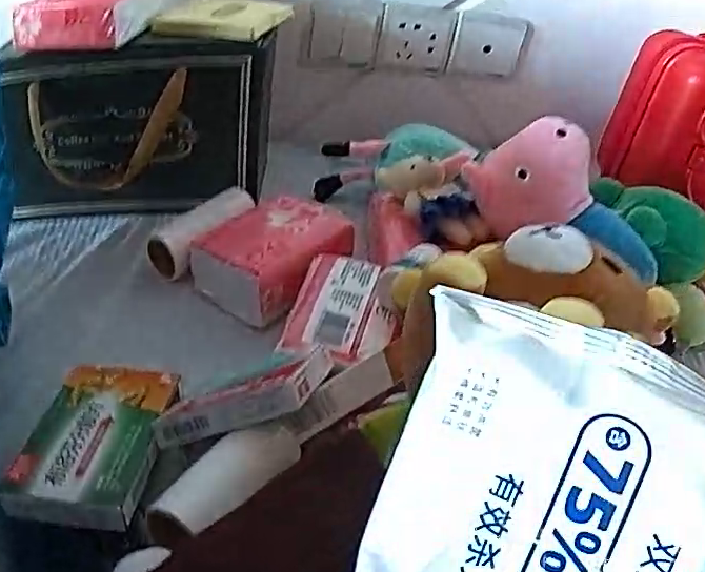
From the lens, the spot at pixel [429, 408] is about 10.1 cm away.
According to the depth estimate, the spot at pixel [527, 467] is 9.2 cm from the camera.
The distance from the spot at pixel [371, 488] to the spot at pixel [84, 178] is 44.8 cm.
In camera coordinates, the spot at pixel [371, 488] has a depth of 30.8 cm.
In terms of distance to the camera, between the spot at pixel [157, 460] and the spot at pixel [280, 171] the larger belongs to the spot at pixel [280, 171].
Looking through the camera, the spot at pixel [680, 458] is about 8.7 cm away.
